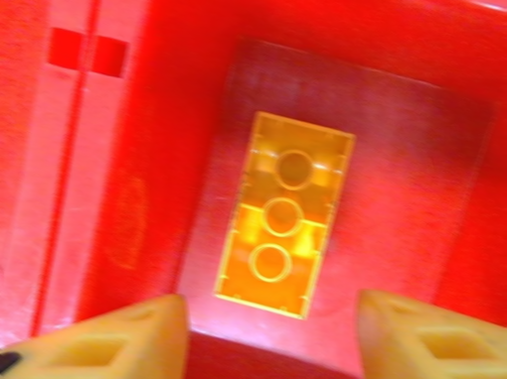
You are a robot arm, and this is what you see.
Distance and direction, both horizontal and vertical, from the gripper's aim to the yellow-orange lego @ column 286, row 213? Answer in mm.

Shift 5 millimetres to the right and 2 millimetres up.

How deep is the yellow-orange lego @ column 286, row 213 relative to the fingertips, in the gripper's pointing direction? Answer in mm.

40 millimetres along the approach axis.

